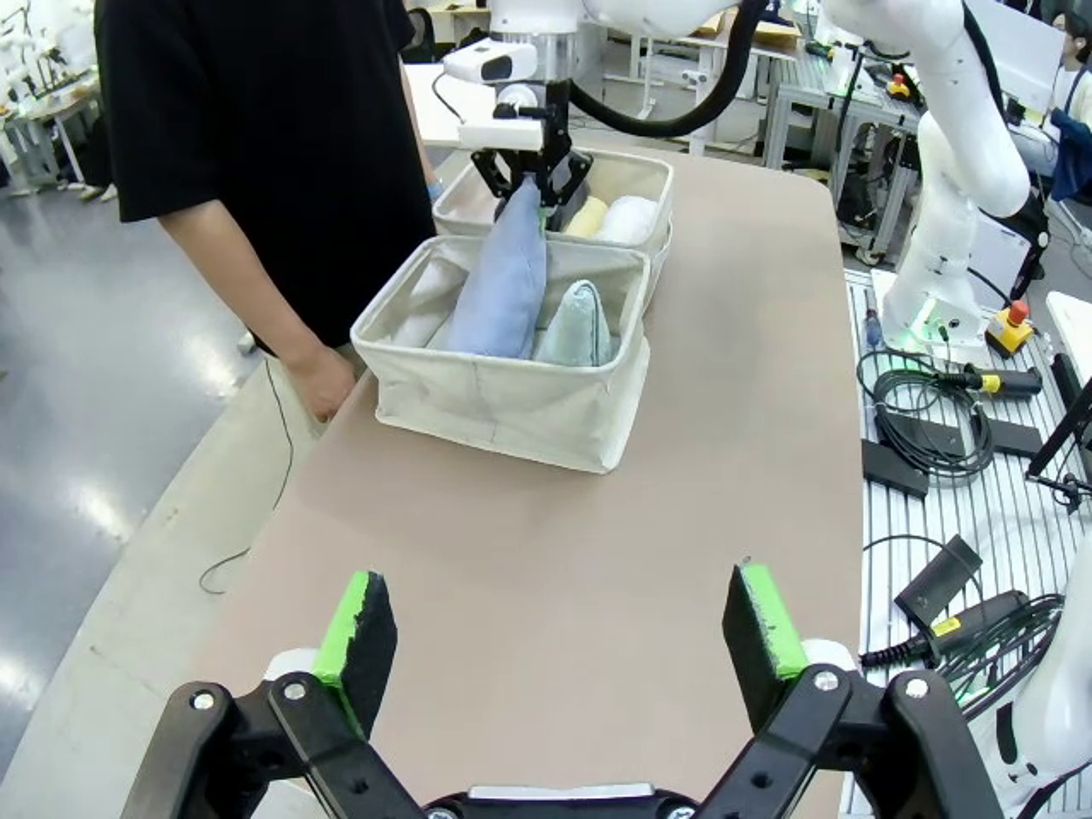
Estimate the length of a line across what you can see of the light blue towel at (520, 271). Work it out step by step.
Actual size: about 7.3 cm
Endpoints: (478, 261), (546, 277)
Size in the image = sqrt((546 - 478)^2 + (277 - 261)^2) = 70 px
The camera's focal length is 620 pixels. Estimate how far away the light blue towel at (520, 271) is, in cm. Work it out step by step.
Distance = focal length * actual size / size in the image = 620 * 7.3 / 70 = 64.7 cm
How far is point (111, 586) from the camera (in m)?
1.466
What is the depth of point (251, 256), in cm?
68.3
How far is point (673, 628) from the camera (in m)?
0.517
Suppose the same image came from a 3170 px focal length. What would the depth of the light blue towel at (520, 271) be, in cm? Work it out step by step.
Distance = focal length * actual size / size in the image = 3170 * 7.3 / 70 = 330.6 cm
